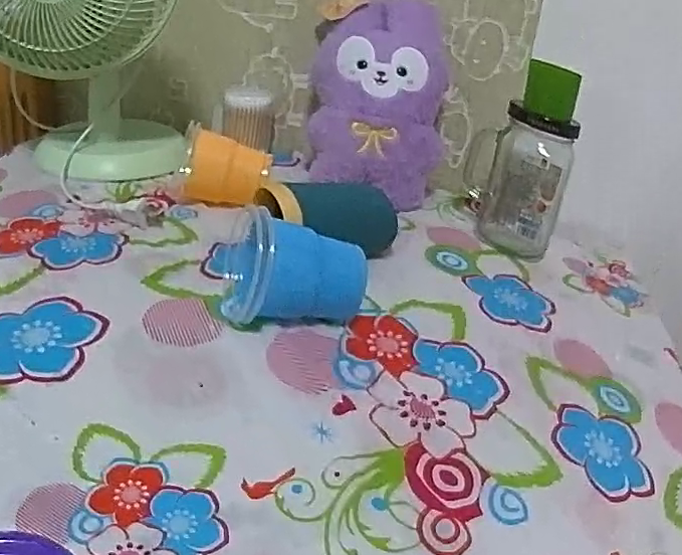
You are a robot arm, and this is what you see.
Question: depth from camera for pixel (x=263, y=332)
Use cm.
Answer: About 40.2 centimetres from the camera.

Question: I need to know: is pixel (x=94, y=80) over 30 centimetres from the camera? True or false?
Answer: true

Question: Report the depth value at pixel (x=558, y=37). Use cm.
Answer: Somewhere near 64.1 centimetres.

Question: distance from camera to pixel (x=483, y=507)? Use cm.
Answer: The camera is 30.7 centimetres from pixel (x=483, y=507).

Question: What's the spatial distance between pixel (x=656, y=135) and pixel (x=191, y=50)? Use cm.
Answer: That's roughly 56.0 centimetres.

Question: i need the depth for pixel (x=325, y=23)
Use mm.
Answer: I'd say 661 millimetres.

